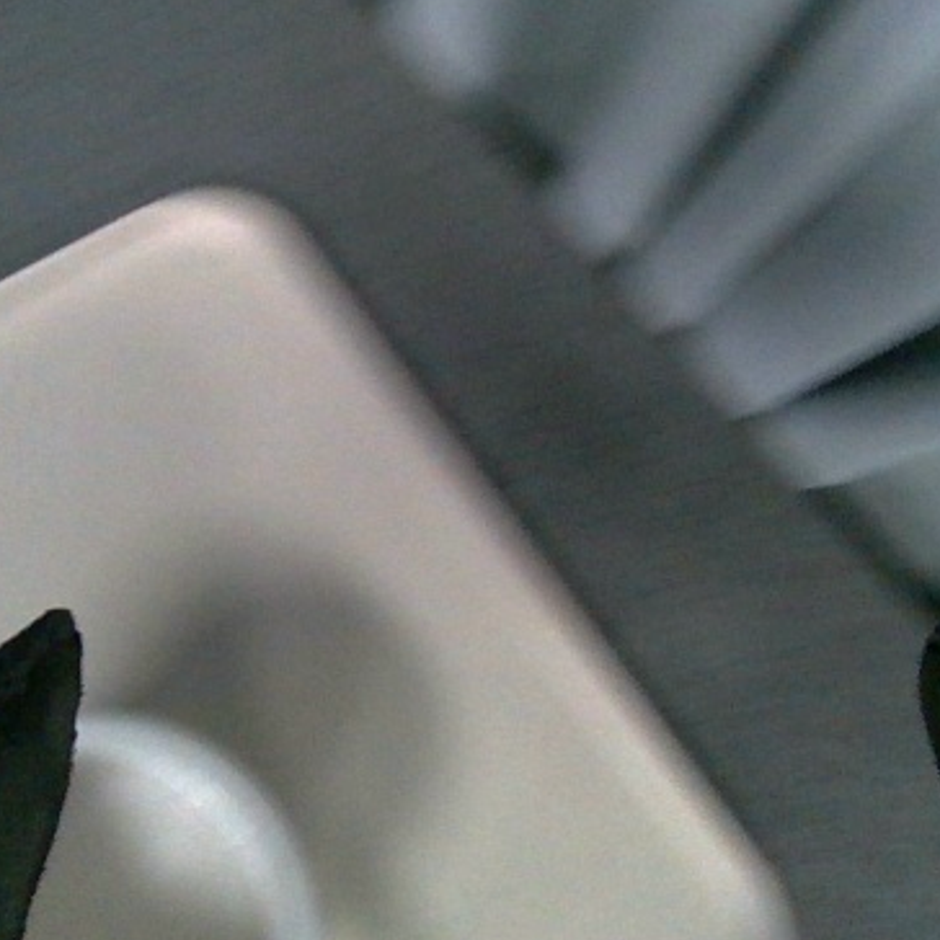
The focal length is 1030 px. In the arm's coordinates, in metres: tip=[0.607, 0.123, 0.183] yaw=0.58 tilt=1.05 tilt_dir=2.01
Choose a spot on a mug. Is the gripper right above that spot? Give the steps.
Mug: pixel (200, 868)
Where the gripper would land: (252, 858)
Error right in the image ≈ -0.013 m
Error up in the image ≈ -0.003 m
Image right, in the arm's axes = (cos(yaw), sin(yaw)) = (cos(0.58), sin(0.58)) = (0.836, 0.548)
Image up, in the arm's axes = (-sin(yaw), cos(yaw)) = (-0.548, 0.836)
Move = error right * image right + error up * image up = -0.013 * (0.836, 0.548) + (-0.003) * (-0.548, 0.836) = (-0.009, -0.010) m
Target = tip + move = (0.607, 0.123) + (-0.009, -0.010) = (0.598, 0.113) m
Distance to move = sqrt((-0.009)^2 + (-0.010)^2) = 0.013 m
Lined up (within 0.02 m)? 0.013 < 0.02, so yes
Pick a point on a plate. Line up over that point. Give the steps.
Plate: pixel (107, 455)
Where the gripper would land: (252, 858)
Error right in the image ≈ -0.053 m
Error up in the image ≈ 0.109 m
Image right, in the arm's axes = (cos(yaw), sin(yaw)) = (cos(0.58), sin(0.58)) = (0.836, 0.548)
Image up, in the arm's axes = (-sin(yaw), cos(yaw)) = (-0.548, 0.836)
Move = error right * image right + error up * image up = -0.053 * (0.836, 0.548) + 0.109 * (-0.548, 0.836) = (-0.104, 0.062) m
Target = tip + move = (0.607, 0.123) + (-0.104, 0.062) = (0.503, 0.185) m
Distance to move = sqrt((-0.104)^2 + 0.062^2) = 0.121 m
Already lined up (within 0.02 m)? 0.121 >= 0.02, so no
